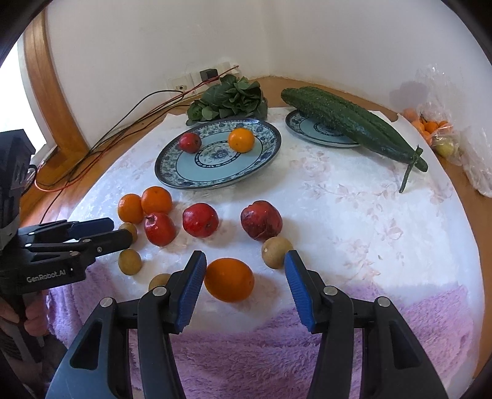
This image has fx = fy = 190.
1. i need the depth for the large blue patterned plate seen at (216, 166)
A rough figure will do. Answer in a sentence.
Its depth is about 23 centimeters.
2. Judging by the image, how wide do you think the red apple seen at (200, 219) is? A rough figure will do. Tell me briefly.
Roughly 3 centimeters.
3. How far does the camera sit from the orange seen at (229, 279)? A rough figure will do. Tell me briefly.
11 centimeters from the camera.
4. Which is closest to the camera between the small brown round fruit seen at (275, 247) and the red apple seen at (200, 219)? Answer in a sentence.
The nearer one is the small brown round fruit.
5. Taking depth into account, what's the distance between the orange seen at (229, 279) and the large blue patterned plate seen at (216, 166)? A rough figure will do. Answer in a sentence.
The distance is about 16 centimeters.
